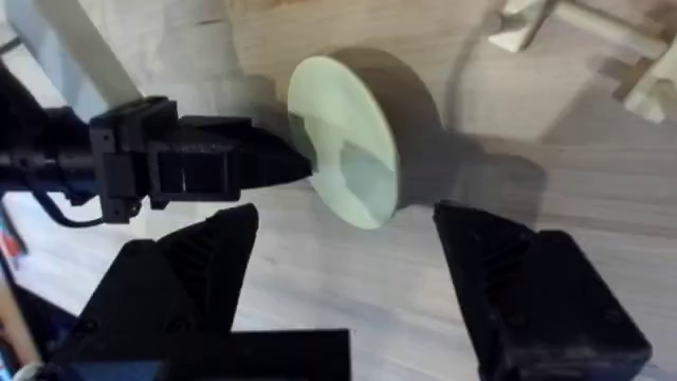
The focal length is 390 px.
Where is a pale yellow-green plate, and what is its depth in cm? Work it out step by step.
Location: (342, 133)
Opposite edges: (310, 59), (380, 225)
Apparent size = √((380 − 310)² + (225 − 59)²) = 180 px
Actual size ≈ 11.5 cm
Depth = focal length × actual size / apparent size = 390 × 11.5 / 180 = 24.9 cm
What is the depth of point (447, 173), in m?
0.24
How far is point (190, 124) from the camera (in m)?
0.28
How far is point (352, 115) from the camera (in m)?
0.23
